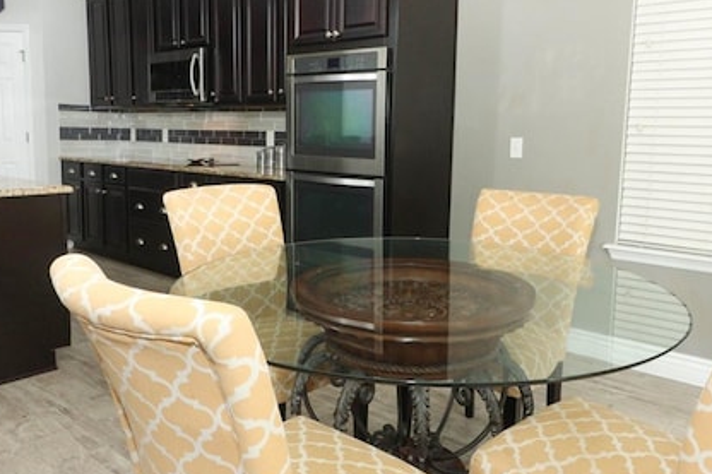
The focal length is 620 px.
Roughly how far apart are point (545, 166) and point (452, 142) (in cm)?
55

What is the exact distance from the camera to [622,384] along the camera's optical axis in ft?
9.54

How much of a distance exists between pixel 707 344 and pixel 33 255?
3181mm

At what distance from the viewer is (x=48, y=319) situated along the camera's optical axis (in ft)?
9.75

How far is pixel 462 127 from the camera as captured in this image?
11.4ft

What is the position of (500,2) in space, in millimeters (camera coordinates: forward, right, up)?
(3248, 771, 1253)

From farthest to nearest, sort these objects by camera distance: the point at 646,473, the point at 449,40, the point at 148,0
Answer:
the point at 148,0, the point at 449,40, the point at 646,473

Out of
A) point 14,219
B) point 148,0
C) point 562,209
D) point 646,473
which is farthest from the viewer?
point 148,0

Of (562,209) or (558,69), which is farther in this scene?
(558,69)

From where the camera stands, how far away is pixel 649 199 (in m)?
2.97

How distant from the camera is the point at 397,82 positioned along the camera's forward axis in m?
3.08

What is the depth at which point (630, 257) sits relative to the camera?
306 centimetres

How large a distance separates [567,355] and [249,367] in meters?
0.87

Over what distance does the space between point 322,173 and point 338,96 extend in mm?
432

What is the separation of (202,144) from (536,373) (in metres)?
4.52

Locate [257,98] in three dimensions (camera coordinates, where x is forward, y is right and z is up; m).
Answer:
(4.25, -0.68, 0.97)

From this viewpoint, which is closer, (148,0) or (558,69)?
(558,69)

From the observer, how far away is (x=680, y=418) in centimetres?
256

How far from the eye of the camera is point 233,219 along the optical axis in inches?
91.0

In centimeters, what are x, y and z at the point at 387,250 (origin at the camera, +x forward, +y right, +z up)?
(226, 12, -5)

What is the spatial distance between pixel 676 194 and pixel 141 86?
166 inches

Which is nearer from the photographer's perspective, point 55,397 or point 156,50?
point 55,397

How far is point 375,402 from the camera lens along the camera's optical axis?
268 centimetres
